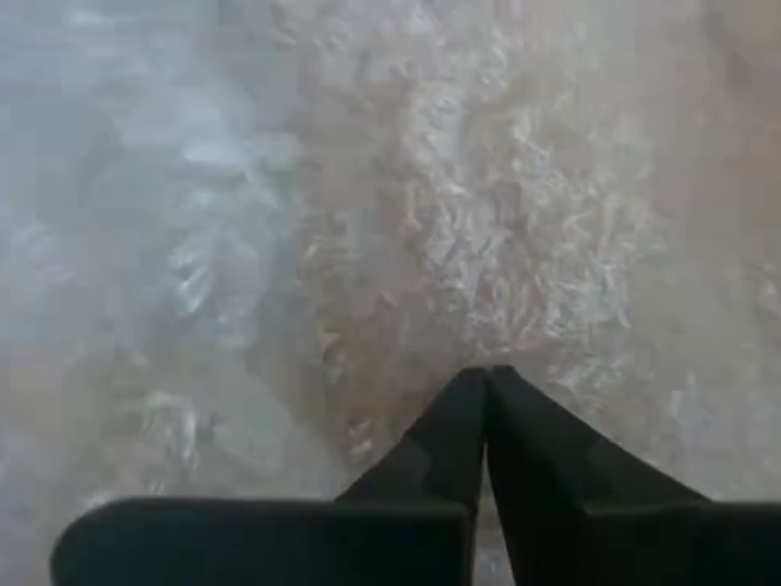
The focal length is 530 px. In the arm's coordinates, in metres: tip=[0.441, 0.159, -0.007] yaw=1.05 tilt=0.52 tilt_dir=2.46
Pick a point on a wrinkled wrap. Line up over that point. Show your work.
Wrinkled wrap: pixel (459, 244)
Going straight down, the gripper lands at: (480, 386)
Offset right in the image ≈ -0.005 m
Offset up in the image ≈ 0.028 m
Image right, in the arm's axes = (cos(yaw), sin(yaw)) = (cos(1.05), sin(1.05)) = (0.498, 0.867)
Image up, in the arm's axes = (-sin(yaw), cos(yaw)) = (-0.867, 0.498)
Move = offset right × image right + offset up × image up = -0.005 × (0.498, 0.867) + 0.028 × (-0.867, 0.498) = (-0.027, 0.010) m
Goal = tip + move = (0.441, 0.159) + (-0.027, 0.010) = (0.414, 0.169) m
Distance to move = √((-0.027)² + 0.010²) = 0.029 m
Lined up already (within 0.02 m)? 0.029 ≥ 0.02, so no
